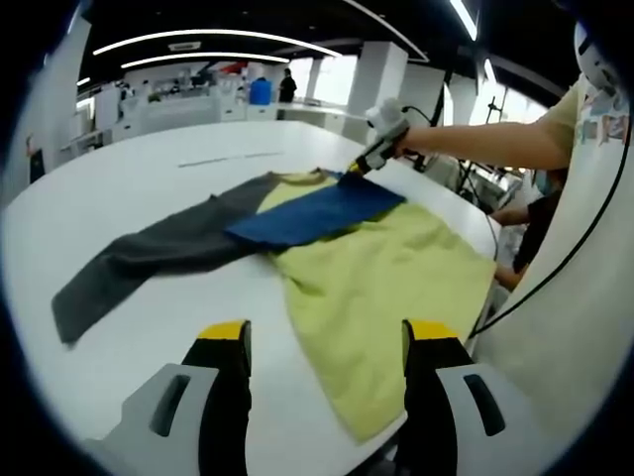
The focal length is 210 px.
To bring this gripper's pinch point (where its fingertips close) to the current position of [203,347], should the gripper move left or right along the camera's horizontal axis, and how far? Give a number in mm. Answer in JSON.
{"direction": "left", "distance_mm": 53}

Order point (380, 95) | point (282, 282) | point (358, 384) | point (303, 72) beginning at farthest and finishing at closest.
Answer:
point (303, 72) → point (380, 95) → point (282, 282) → point (358, 384)

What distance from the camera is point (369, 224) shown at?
0.313 m

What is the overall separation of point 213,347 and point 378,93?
4.419 m

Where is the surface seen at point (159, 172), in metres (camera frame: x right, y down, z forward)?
(-0.381, -0.145, 0.358)

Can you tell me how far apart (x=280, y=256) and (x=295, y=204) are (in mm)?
113

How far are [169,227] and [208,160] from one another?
0.284 m

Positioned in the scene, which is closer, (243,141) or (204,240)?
(204,240)

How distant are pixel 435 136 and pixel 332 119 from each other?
9.492 ft

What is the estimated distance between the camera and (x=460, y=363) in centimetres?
6.0

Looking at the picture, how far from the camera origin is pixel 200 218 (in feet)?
0.850

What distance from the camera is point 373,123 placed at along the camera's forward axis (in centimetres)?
36.5

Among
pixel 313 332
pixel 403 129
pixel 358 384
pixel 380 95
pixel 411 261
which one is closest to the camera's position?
pixel 358 384

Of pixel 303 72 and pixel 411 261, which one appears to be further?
pixel 303 72

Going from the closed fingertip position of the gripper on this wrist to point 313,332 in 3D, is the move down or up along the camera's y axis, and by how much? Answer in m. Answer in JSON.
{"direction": "down", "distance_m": 0.034}

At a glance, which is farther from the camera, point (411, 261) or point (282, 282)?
point (411, 261)

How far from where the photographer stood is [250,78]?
174.65 inches

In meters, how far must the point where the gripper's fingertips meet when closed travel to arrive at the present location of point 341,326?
0.065

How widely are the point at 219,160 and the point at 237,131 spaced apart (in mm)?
361

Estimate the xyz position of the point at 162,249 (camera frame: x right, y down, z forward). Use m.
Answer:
(-0.191, 0.017, 0.193)

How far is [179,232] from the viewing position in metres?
0.228

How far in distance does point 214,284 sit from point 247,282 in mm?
36

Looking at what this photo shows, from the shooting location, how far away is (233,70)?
13.630ft

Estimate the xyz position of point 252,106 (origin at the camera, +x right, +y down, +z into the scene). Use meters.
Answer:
(-0.844, -1.479, 2.000)

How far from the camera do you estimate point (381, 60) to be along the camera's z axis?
2.951 meters

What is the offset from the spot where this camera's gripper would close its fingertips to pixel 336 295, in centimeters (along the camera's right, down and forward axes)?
(1.4, 0.9, 7.8)

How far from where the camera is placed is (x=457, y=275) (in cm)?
27.1
